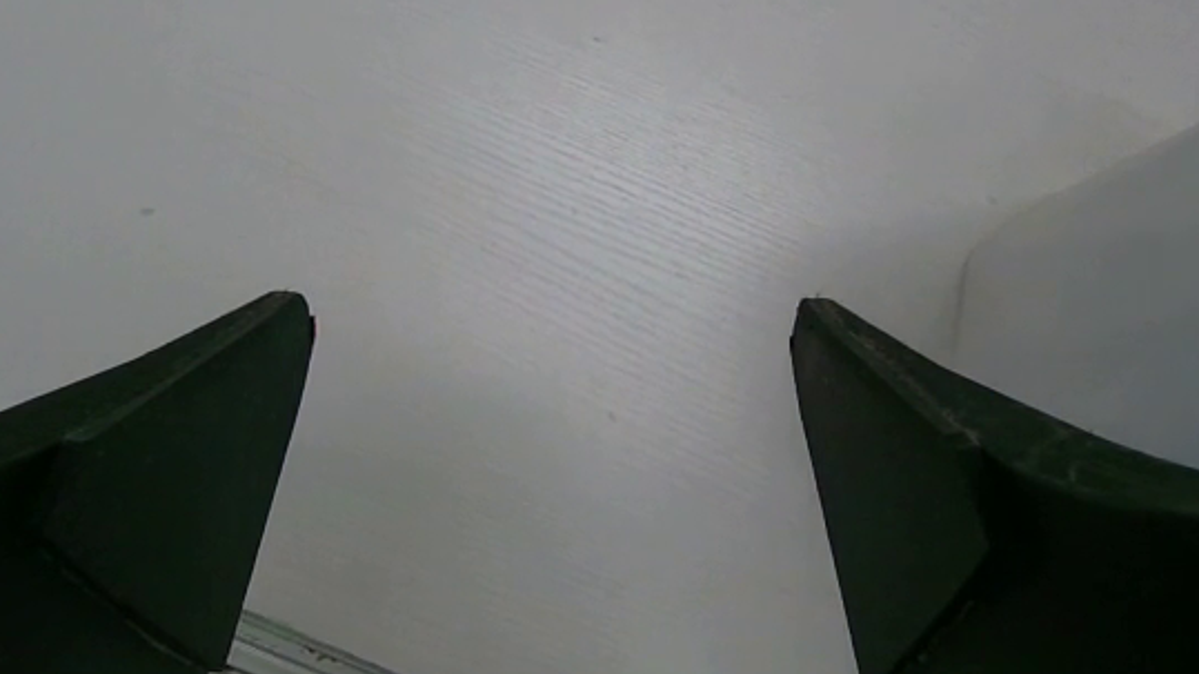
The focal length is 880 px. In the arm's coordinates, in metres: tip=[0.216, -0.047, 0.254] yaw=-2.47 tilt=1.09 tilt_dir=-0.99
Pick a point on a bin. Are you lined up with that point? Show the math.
Bin: pixel (1148, 279)
Going straight down, the gripper lands at: (470, 362)
Gap right in the image ≈ 0.213 m
Gap up in the image ≈ 0.024 m
Image right, in the arm's axes = (cos(yaw), sin(yaw)) = (cos(-2.47), sin(-2.47)) = (-0.783, -0.622)
Image up, in the arm's axes = (-sin(yaw), cos(yaw)) = (0.622, -0.783)
Move = gap right × image right + gap up × image up = 0.213 × (-0.783, -0.622) + 0.024 × (0.622, -0.783) = (-0.152, -0.151) m
New position = tip + move = (0.216, -0.047) + (-0.152, -0.151) = (0.064, -0.198) m
Length of the move = √((-0.152)² + (-0.151)²) = 0.214 m
Lined up (within 0.02 m)? 0.214 ≥ 0.02, so no
